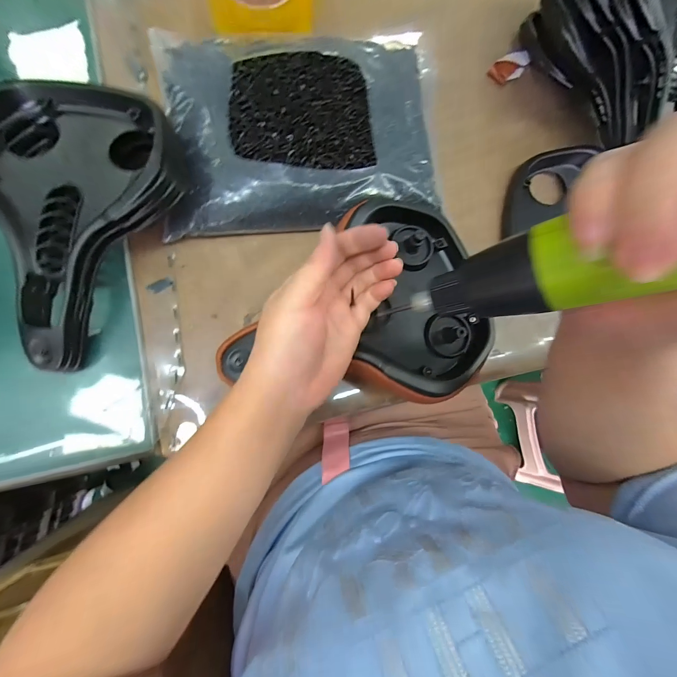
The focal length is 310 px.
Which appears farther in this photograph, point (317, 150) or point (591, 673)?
point (317, 150)

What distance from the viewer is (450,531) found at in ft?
0.58

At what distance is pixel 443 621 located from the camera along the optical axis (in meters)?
0.14

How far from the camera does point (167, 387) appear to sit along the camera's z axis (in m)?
0.30

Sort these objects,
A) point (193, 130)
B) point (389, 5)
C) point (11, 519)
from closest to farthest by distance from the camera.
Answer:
1. point (193, 130)
2. point (389, 5)
3. point (11, 519)

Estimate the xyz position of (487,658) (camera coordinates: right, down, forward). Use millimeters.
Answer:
(61, 130, 126)

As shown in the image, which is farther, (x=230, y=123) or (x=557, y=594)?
(x=230, y=123)

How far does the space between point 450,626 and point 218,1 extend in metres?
0.51

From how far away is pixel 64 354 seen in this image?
263 mm

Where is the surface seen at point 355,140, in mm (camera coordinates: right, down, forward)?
(17, -193, 303)

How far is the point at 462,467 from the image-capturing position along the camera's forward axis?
0.807ft

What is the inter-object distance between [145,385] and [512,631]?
0.31m

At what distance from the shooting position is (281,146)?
298 mm

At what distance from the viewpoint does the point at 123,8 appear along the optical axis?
0.33 metres

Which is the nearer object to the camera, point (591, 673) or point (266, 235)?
point (591, 673)

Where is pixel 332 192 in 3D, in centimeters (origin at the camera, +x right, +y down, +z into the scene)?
(-0.5, -14.2, 30.1)

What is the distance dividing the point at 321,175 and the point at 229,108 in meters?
0.11

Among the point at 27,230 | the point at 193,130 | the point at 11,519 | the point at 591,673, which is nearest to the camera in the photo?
the point at 591,673

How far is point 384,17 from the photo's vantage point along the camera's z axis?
1.635 ft

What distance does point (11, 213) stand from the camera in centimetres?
25.0

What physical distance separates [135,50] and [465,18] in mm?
453

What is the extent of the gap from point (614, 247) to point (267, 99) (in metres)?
0.32

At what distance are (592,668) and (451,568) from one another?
5.5 centimetres
